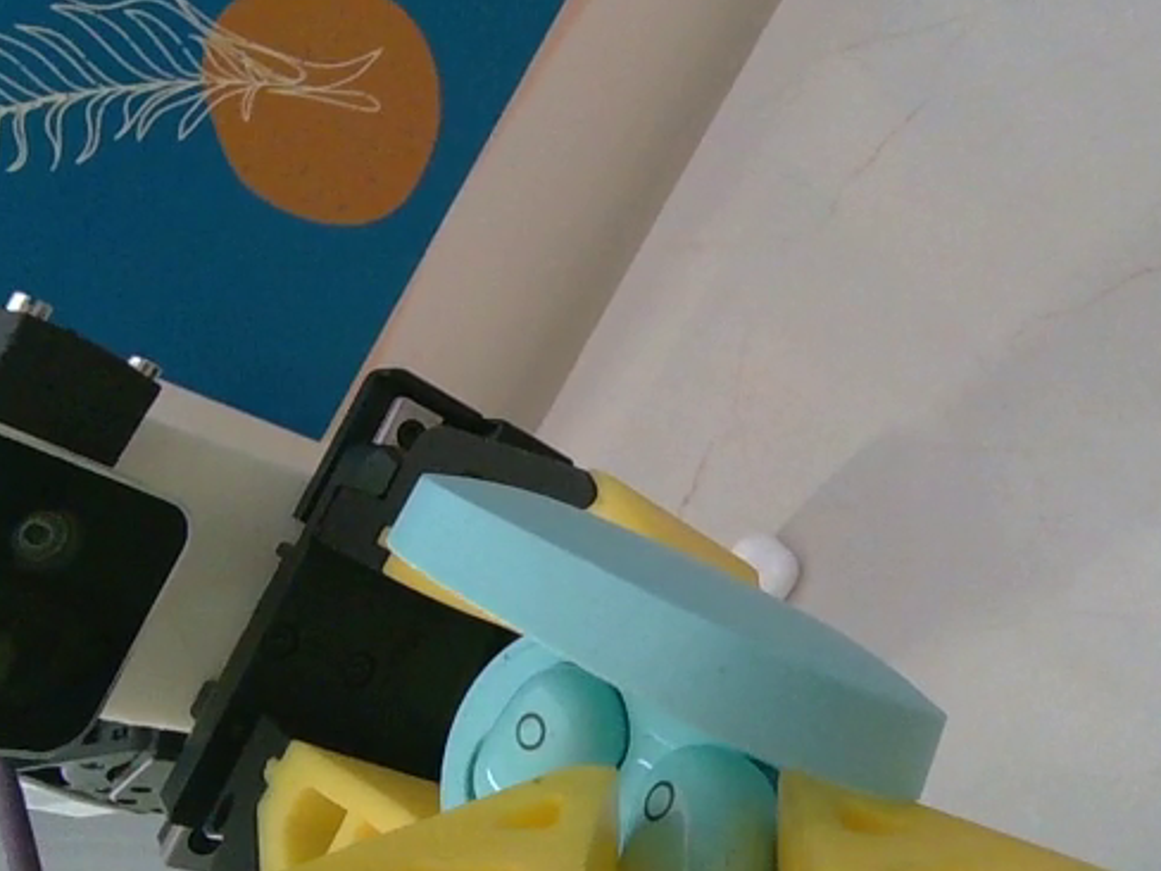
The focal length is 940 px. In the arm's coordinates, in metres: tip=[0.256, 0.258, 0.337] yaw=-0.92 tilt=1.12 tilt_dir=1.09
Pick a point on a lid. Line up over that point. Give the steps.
Lid: at (669, 643)
Going straight down, the gripper lands at: (701, 811)
Offset right in the picture ≈ 0.012 m (measured in the arm's xy plane; from this camera angle, the point appears left of the landing spot)
Offset up in the picture ≈ 0.011 m
Picture right, in the arm's axes = (cos(yaw), sin(yaw)) = (cos(-0.92), sin(-0.92)) = (0.606, -0.796)
Picture up, in the arm's axes = (-sin(yaw), cos(yaw)) = (0.796, 0.606)
Move = offset right × picture right + offset up × picture up = 0.012 × (0.606, -0.796) + 0.011 × (0.796, 0.606) = (0.016, -0.003) m
New position = tip + move = (0.256, 0.258) + (0.016, -0.003) = (0.272, 0.255) m
Length of the move = √(0.016² + (-0.003)²) = 0.016 m
Lined up before the move (within 0.02 m)? 0.016 < 0.02, so yes
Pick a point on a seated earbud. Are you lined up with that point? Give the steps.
Seated earbud: at (538, 738)
Going straight down, the gripper lands at: (701, 811)
Offset right in the picture ≈ -0.019 m
Offset up in the picture ≈ 0.010 m
Picture right, in the arm's axes = (cos(yaw), sin(yaw)) = (cos(-0.92), sin(-0.92)) = (0.606, -0.796)
Picture up, in the arm's axes = (-sin(yaw), cos(yaw)) = (0.796, 0.606)
Move = offset right × picture right + offset up × picture up = -0.019 × (0.606, -0.796) + 0.010 × (0.796, 0.606) = (-0.004, 0.021) m
New position = tip + move = (0.256, 0.258) + (-0.004, 0.021) = (0.252, 0.279) m
Length of the move = √((-0.004)² + 0.021²) = 0.021 m
Lined up (within 0.02 m)? 0.021 ≥ 0.02, so no
